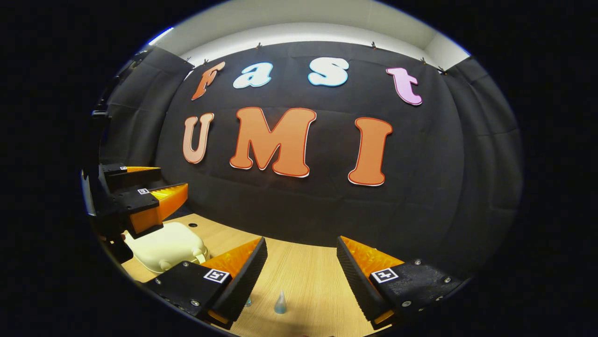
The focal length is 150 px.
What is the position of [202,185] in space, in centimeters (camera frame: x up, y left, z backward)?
(-8.0, 55.1, -70.7)

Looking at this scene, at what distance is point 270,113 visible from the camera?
611 millimetres

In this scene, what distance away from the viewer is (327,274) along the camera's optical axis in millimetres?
454

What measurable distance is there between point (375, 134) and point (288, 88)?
0.46m

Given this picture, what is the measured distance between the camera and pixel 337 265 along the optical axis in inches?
20.28

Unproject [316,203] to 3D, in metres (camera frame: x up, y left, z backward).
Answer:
(-0.144, -0.063, -0.614)

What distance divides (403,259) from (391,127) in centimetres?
79.7

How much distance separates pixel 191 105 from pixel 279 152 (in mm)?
807

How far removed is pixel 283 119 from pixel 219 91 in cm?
52.4

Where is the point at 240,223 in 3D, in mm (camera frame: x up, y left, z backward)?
(-306, 325, -711)

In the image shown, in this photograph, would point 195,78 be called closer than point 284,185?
No

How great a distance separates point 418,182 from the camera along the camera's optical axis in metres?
0.53

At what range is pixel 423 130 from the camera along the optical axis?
506 mm

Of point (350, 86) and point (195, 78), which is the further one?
point (195, 78)

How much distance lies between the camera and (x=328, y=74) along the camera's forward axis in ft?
1.86

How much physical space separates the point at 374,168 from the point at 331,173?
0.18m

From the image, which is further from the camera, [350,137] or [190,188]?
[190,188]

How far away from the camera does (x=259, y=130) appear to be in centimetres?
61.4

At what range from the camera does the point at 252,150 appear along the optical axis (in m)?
0.62

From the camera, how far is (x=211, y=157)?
0.68 meters

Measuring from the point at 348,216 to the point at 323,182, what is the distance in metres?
0.20
